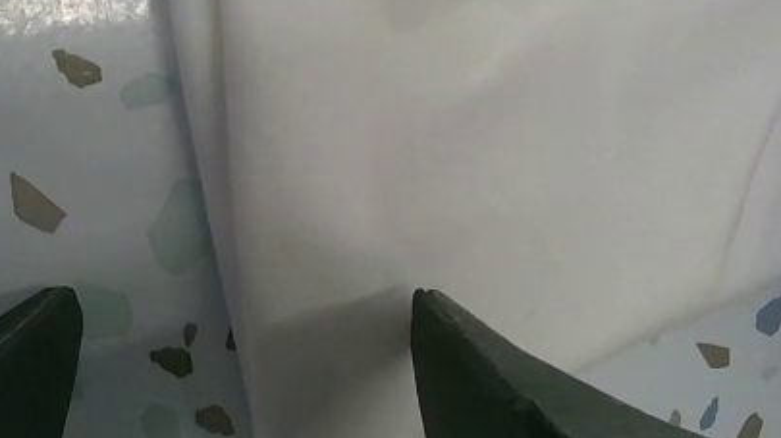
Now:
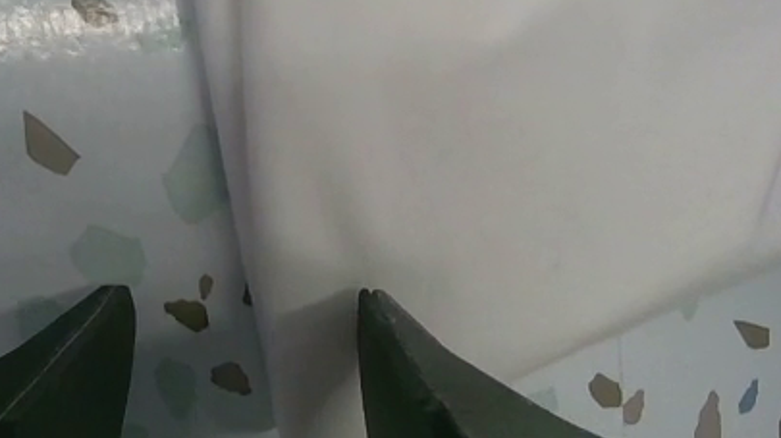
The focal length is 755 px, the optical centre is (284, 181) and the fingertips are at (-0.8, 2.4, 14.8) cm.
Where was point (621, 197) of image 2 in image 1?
[590, 239]
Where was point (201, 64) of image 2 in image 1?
[184, 120]
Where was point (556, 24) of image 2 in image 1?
[529, 74]
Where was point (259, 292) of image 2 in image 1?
[240, 316]
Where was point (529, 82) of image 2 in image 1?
[502, 130]
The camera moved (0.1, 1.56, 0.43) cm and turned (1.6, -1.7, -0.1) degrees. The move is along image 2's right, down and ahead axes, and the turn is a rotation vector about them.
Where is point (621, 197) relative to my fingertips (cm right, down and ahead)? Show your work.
In image 1: (590, 239)
Lens distortion: small
With the camera's turn undone = (590, 239) rotated by (-1.6, 1.7, 0.1) degrees = (617, 262)
Shift in y = 262 - 197 = 65 px
Pixels from centre = 262 - 181 = 81 px
Depth = (focal length · move down - pixels from centre · move ahead) / shift = (755 · 1.56 - 81 · 0.43) / 65 = (1177.8 - 34.83) / 65 = 1142.97 / 65 = 17.6 cm
Right of the camera = (x - centre x) · depth / focal length = (621 - 284) · 17.6 / 755 = 7.9 cm
Down from the camera = (y - centre y) · depth / focal length = (197 - 181) · 17.6 / 755 = 0.4 cm
From the fingertips = (right, down, depth) - fingertips = (7.9, 0.4, 17.6) - (-0.8, 2.4, 14.8) = (8.7, -2.0, 2.8) cm
Between the fingers? no
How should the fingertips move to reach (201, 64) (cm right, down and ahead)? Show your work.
In image 1: (184, 120)
Lens distortion: small
With the camera's turn undone = (184, 120) rotated by (-1.6, 1.7, 0.1) degrees = (207, 141)
Shift in y = 141 - 64 = 77 px
Pixels from centre = 141 - 181 = -40 px
Depth = (focal length · move down - pixels from centre · move ahead) / shift = (755 · 1.56 - (-40) · 0.43) / 77 = (1177.8 - (-17.2)) / 77 = 1195 / 77 = 15.5 cm
Right of the camera = (x - centre x) · depth / focal length = (201 - 284) · 15.5 / 755 = -1.7 cm
Down from the camera = (y - centre y) · depth / focal length = (64 - 181) · 15.5 / 755 = -2.4 cm
From the fingertips = (right, down, depth) - fingertips = (-1.7, -2.4, 15.5) - (-0.8, 2.4, 14.8) = (-0.9, -4.8, 0.7) cm
Between the fingers? no
